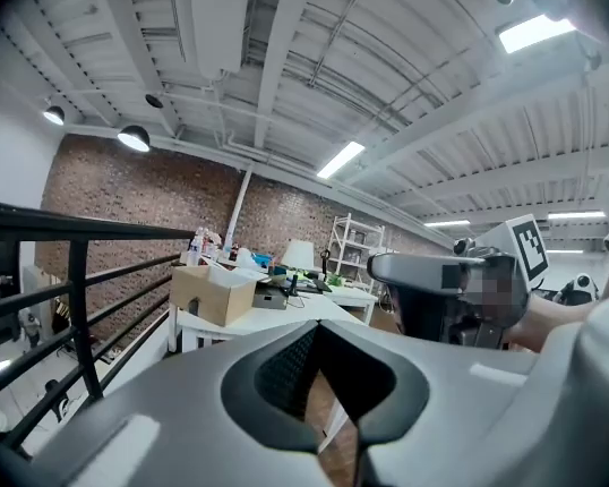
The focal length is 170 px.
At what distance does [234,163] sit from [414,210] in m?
5.022

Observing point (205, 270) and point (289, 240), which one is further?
point (289, 240)

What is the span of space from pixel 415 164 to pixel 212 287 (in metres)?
3.485

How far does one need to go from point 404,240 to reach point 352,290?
3842 millimetres

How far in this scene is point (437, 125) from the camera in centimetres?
134.1

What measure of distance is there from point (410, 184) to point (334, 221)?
6.031 ft

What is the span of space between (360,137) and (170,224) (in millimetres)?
3789

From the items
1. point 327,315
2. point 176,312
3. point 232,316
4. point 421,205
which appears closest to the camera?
point 232,316

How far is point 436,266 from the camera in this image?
11.7 centimetres

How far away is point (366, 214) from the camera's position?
4.219 metres

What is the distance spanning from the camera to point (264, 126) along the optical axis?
225.1 cm

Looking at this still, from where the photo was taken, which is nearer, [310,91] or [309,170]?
[310,91]

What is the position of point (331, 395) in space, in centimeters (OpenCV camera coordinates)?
(19.1, 118.3, 106.5)

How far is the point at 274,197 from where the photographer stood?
349.9 centimetres

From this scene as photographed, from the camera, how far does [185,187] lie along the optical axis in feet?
9.650

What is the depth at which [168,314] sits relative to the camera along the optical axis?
1.279 m

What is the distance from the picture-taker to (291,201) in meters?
3.618

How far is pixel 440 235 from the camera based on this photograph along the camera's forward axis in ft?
15.569

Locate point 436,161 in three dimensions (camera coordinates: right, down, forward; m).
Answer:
(2.246, -1.404, 2.283)

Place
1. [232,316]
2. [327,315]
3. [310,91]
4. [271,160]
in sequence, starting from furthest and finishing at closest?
1. [271,160]
2. [310,91]
3. [327,315]
4. [232,316]

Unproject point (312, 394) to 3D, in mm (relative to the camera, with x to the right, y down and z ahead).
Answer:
(51, 1152, 1060)

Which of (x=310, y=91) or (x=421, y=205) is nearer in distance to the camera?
(x=310, y=91)

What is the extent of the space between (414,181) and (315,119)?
8.056 ft
